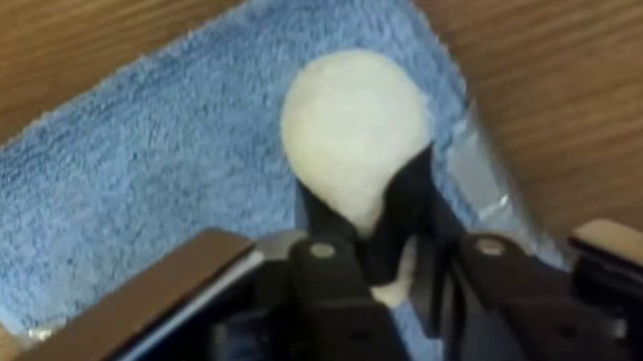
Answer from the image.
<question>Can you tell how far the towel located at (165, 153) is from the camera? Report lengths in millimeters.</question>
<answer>226 mm</answer>
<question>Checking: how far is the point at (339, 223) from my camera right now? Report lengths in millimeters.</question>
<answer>149 mm</answer>
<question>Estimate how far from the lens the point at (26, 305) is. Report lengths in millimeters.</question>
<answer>250 mm</answer>
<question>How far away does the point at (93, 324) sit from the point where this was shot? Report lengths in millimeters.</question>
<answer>105 mm</answer>
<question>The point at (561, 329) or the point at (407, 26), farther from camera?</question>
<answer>The point at (407, 26)</answer>
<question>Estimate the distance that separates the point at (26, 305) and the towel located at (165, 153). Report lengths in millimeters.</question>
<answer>78 mm</answer>
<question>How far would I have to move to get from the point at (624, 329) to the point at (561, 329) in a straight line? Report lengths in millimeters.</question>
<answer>24 mm</answer>
